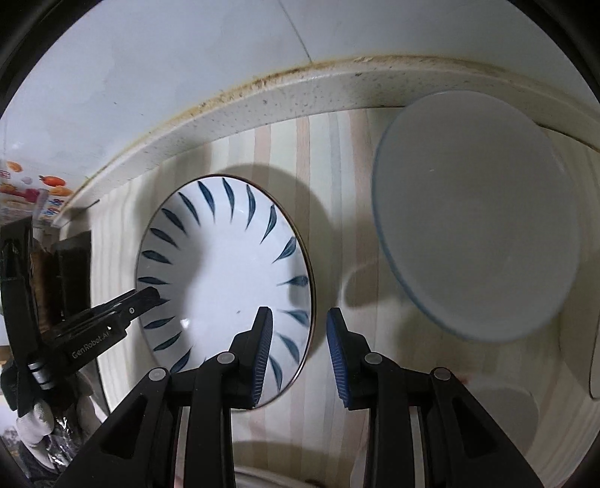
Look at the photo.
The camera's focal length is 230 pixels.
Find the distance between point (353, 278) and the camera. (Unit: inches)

It's about 5.8 in away.

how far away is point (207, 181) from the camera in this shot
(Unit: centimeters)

Its depth is about 17.0 cm.

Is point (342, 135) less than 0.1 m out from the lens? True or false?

False.

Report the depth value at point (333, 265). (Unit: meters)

It's roughly 0.153 m from the lens.

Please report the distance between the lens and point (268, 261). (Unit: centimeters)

That's 16.8 cm.

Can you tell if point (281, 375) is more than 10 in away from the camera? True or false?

False.

